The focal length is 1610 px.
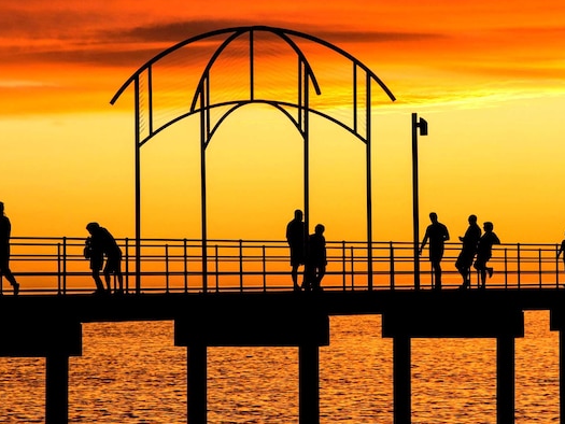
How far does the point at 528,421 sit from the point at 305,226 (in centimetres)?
2947

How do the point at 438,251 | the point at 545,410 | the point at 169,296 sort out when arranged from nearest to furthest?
the point at 169,296
the point at 438,251
the point at 545,410

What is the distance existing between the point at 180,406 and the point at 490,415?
54.1ft

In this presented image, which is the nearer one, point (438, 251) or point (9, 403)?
point (438, 251)

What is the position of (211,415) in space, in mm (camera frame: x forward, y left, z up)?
(68857, 3018, -8666)

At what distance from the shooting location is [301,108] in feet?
123

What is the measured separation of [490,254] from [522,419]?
26.2m

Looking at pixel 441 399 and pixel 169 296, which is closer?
pixel 169 296

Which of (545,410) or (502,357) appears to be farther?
(545,410)

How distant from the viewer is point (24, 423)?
6562 centimetres

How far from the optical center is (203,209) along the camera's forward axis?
37.0m

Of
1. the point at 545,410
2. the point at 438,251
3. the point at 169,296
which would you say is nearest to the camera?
the point at 169,296

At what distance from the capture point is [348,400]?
77241 mm

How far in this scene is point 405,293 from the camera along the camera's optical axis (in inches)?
1379

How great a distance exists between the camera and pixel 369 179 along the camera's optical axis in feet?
122

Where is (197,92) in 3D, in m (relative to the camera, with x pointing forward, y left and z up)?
(37.57, 1.98, 2.79)

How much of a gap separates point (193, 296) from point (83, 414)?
39.6 meters

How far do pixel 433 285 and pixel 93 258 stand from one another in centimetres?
973

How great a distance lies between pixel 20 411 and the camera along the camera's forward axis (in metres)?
72.3

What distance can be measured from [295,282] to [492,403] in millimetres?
39698

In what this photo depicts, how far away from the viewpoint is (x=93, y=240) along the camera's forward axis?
3328 cm

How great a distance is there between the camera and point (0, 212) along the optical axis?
31049 millimetres

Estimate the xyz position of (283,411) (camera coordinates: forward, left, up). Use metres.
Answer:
(72.52, -0.05, -8.94)
